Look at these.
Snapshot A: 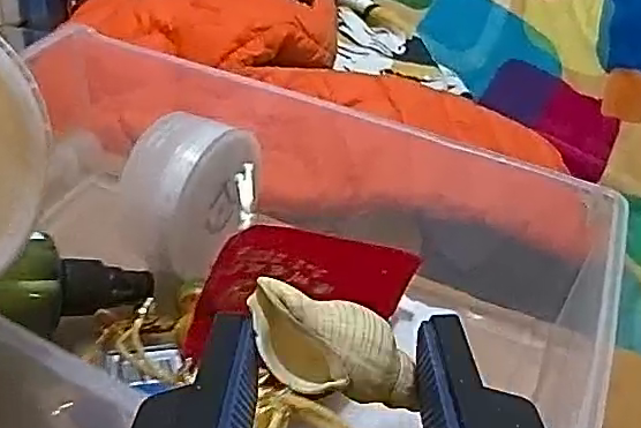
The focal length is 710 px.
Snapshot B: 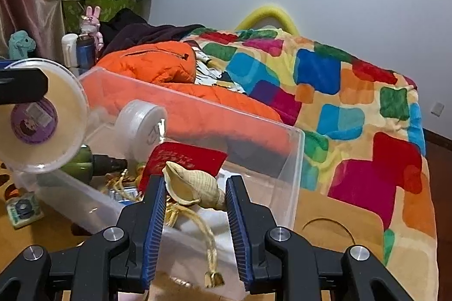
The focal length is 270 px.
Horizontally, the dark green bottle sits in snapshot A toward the left.
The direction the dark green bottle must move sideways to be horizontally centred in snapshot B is right.
